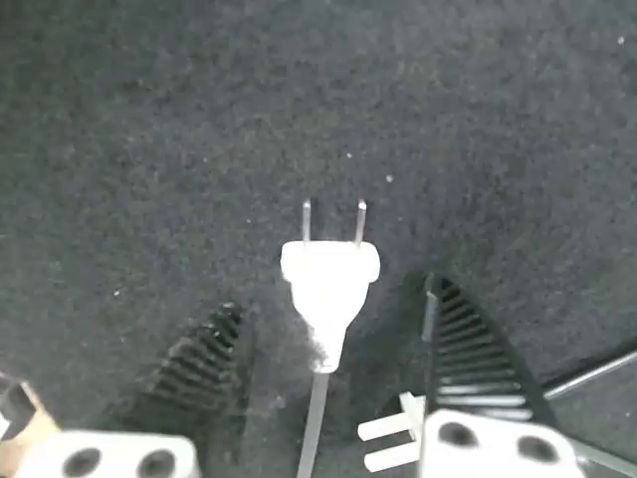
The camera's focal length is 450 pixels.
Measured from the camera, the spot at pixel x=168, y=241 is 11.4 centimeters away.
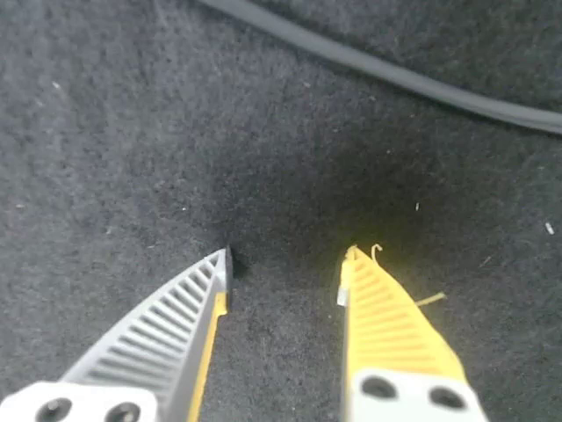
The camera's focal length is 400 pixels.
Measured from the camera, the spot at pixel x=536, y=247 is 12.1 centimeters away.
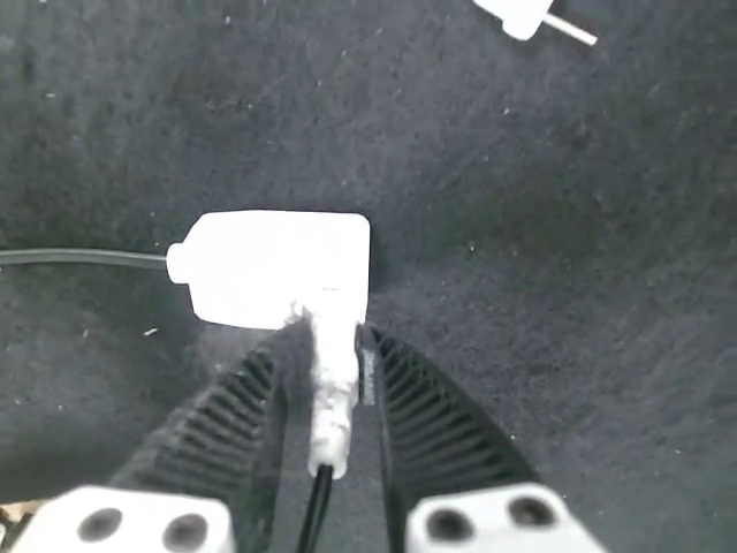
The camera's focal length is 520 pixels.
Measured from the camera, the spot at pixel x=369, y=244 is 14.5 centimeters away.
